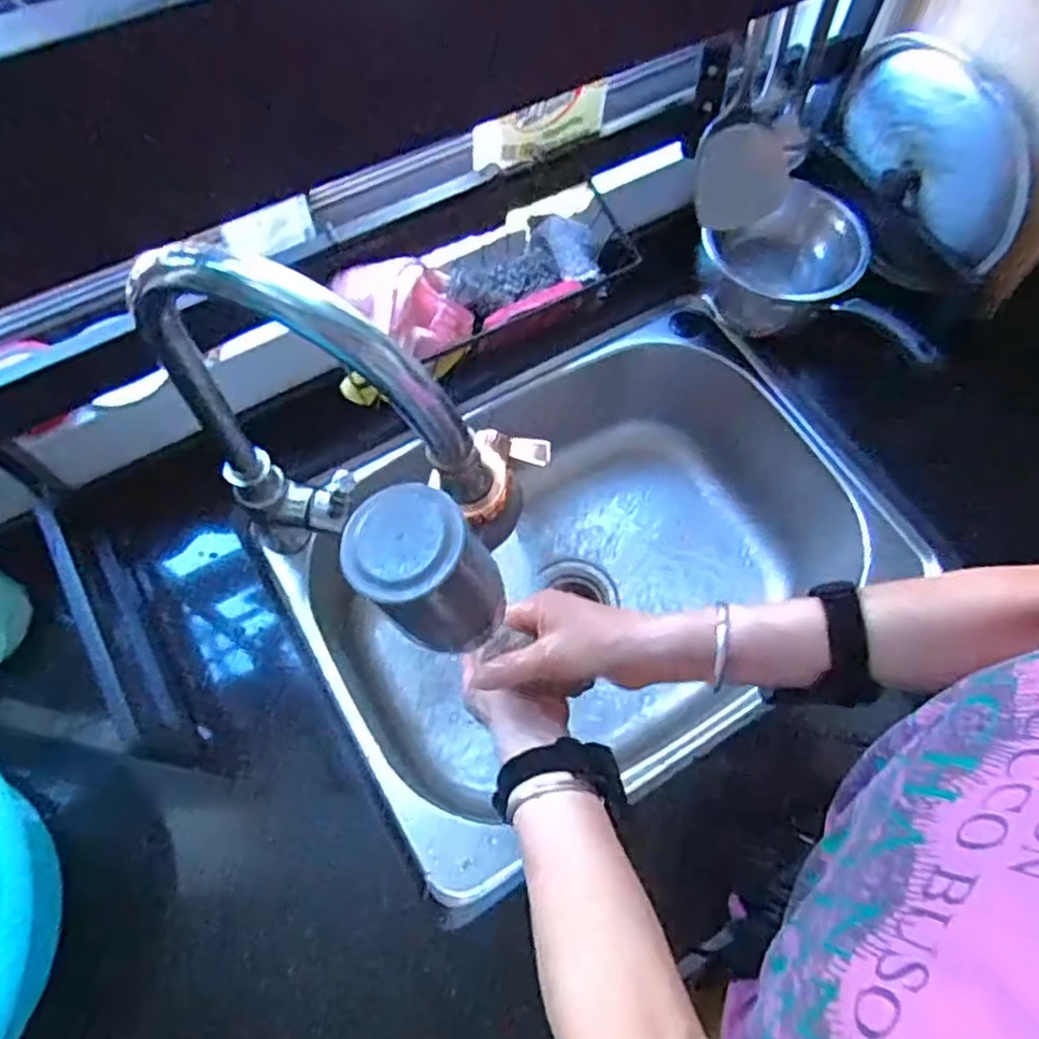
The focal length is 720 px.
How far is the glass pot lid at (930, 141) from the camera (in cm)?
66.2
